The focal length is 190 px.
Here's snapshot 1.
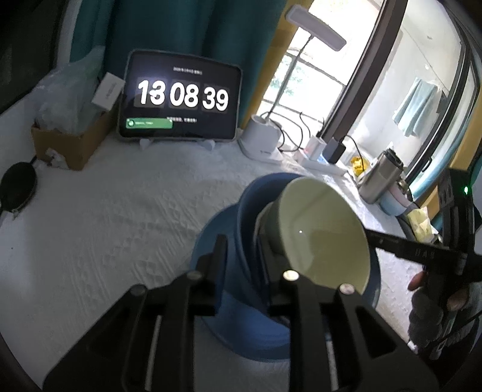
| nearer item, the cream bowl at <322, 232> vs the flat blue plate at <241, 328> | the flat blue plate |
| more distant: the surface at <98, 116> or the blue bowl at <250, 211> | the surface at <98, 116> |
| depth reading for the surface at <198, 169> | 31 centimetres |
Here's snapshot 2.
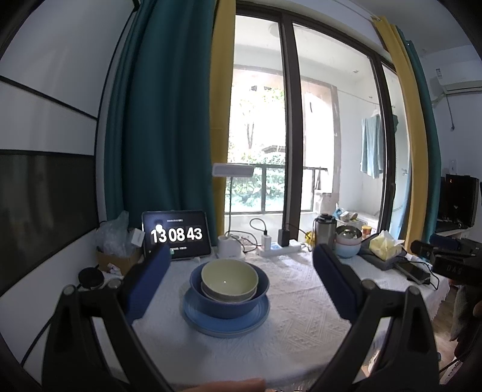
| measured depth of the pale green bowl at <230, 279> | 38 centimetres |
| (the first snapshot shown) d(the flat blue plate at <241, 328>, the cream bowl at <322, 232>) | 12 centimetres |
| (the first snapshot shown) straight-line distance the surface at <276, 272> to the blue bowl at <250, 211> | 7 centimetres |
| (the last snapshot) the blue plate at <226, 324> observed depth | 31 centimetres |
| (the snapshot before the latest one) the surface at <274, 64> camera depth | 34 centimetres |
